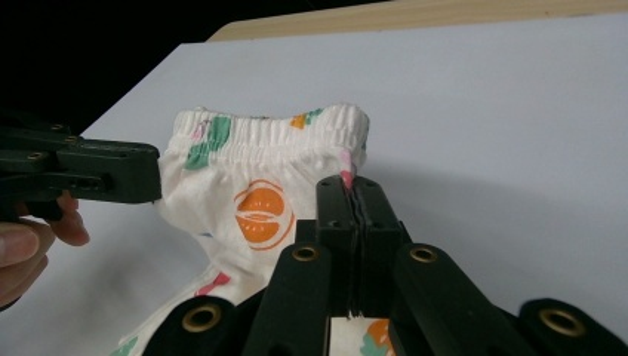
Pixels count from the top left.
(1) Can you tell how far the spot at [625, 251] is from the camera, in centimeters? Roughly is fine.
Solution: Looks like 12 centimeters.
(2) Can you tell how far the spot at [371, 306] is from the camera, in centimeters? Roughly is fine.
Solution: Looks like 8 centimeters.
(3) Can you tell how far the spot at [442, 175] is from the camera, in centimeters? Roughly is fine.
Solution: Looks like 18 centimeters.
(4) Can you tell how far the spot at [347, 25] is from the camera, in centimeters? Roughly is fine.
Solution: Looks like 39 centimeters.
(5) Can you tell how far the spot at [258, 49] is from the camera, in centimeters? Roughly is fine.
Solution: Looks like 40 centimeters.
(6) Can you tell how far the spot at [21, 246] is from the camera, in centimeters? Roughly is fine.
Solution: Looks like 14 centimeters.
